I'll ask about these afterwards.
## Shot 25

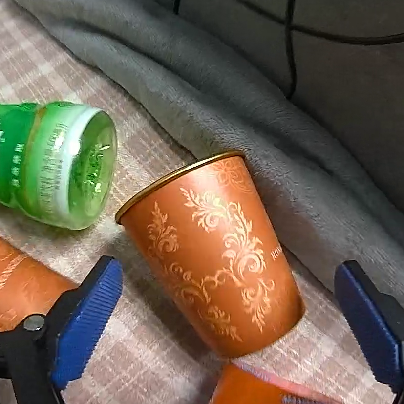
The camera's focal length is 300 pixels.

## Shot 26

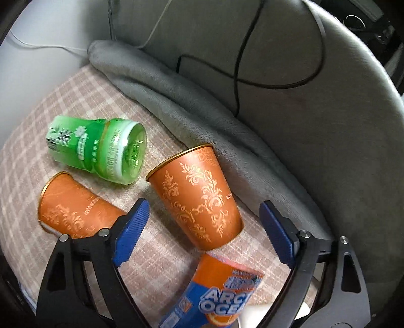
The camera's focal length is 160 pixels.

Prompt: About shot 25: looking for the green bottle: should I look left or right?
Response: left

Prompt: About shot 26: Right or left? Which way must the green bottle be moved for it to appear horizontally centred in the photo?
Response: right

